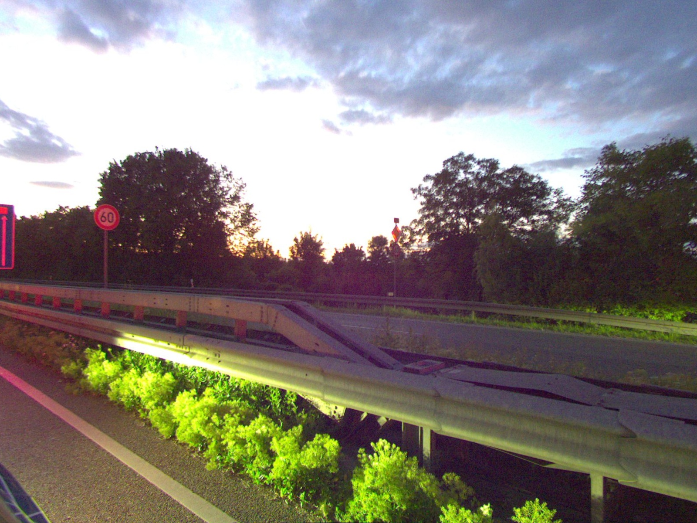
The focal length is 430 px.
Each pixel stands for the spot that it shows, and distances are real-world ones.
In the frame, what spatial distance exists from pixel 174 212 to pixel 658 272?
95.8 ft

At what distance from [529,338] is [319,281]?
3573 cm

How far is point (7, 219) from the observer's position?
73.3ft

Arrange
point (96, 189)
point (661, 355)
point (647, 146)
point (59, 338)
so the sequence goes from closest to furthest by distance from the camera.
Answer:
point (59, 338) < point (661, 355) < point (647, 146) < point (96, 189)

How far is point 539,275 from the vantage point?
58.4ft

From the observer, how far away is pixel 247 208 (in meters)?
35.5

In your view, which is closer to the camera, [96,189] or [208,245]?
[208,245]

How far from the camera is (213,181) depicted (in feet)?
116

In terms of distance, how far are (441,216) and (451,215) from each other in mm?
987

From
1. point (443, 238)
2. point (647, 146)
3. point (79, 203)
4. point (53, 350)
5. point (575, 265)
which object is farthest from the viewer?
point (79, 203)

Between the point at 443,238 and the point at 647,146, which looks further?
the point at 443,238

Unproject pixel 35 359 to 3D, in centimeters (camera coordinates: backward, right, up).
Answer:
(-698, -505, -154)

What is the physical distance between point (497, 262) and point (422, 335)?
31.8ft

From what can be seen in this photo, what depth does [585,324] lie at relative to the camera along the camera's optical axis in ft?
52.6

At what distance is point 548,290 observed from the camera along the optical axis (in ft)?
56.9

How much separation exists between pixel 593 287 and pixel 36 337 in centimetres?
1748

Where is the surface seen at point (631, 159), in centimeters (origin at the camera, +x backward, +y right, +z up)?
(-1502, 974, 339)

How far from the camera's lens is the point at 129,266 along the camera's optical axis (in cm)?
4021

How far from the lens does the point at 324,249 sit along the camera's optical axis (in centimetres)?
4192

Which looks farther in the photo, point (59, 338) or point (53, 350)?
point (59, 338)

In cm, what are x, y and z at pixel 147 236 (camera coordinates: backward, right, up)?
(-3249, -1508, 179)

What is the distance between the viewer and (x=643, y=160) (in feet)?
49.6

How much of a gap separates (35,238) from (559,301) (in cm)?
6598
